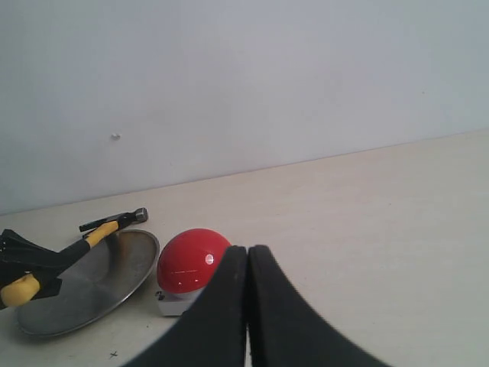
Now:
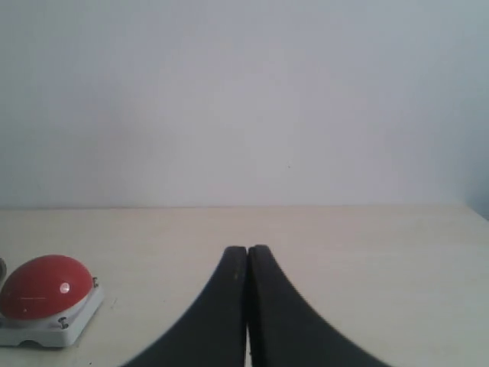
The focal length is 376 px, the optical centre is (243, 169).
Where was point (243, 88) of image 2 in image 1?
[350, 14]
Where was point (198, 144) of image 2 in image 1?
[310, 92]
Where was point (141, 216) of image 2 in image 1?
[267, 177]
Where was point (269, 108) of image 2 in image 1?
[386, 28]
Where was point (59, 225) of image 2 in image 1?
[196, 197]
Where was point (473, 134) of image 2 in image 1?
out of view
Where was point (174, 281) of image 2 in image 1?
[313, 239]
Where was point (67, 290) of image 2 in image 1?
[212, 261]
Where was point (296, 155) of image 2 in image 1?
[430, 77]
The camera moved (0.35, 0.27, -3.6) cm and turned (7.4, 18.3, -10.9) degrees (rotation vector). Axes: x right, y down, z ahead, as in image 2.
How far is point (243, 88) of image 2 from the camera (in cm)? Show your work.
Same point in image 1: (350, 14)
Lens distortion: small
Without the rotation = (350, 14) rotated by (-7.4, -18.3, 10.9) degrees = (246, 84)
Disparity in y = 84 − 88 = -4 px, too small to triangulate
Depth ≈ 62.3 cm
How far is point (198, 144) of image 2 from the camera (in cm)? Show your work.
Same point in image 1: (310, 92)
Lens distortion: small
Without the rotation = (310, 92) rotated by (-7.4, -18.3, 10.9) degrees = (198, 144)
Disparity in x = 198 − 198 = 0 px, too small to triangulate
Depth ≈ 65.8 cm
